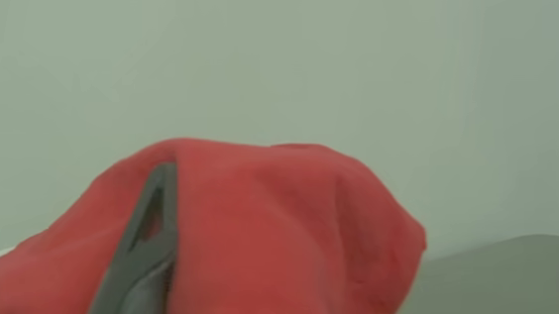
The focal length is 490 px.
Prompt: Who is nearer to the camera, the spot at x=214, y=103 or the spot at x=8, y=29?
Response: the spot at x=8, y=29

Prompt: What's the distance from my viewpoint to the spot at x=1, y=138, in inches?
Response: 20.2 in

Prompt: Looking at this photo, what's the depth of the spot at x=346, y=43, in inches?
Response: 34.0 in

Prompt: Which is nearer to the camera, would you say: the spot at x=388, y=98 or the spot at x=516, y=118?
Response: the spot at x=388, y=98

Prompt: What's the camera's distance to the spot at x=201, y=39, in inches?
Response: 26.8 in

